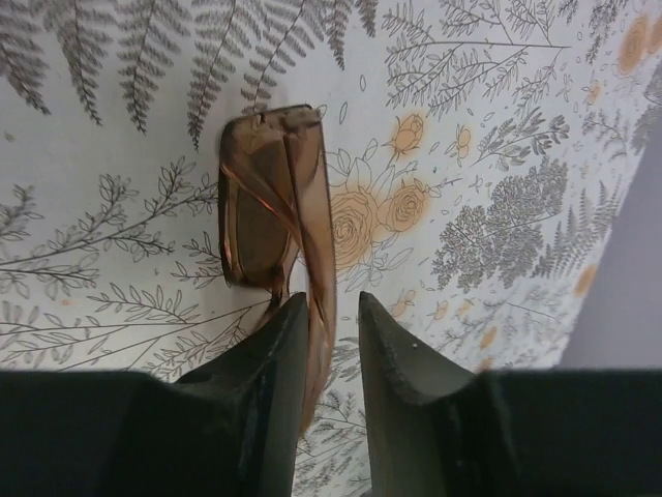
From the camera, how far is the spot at pixel (331, 472)?
1: 18.5cm
2: 28.0cm
3: 12.3cm
Answer: 2
Which has the lower depth value, the spot at pixel (469, 67) or the spot at pixel (568, 32)?
1: the spot at pixel (568, 32)
2: the spot at pixel (469, 67)
Answer: 2
Check whether the distance from the camera to the spot at pixel (623, 45) is below 20cm.
1: No
2: Yes
Answer: 1
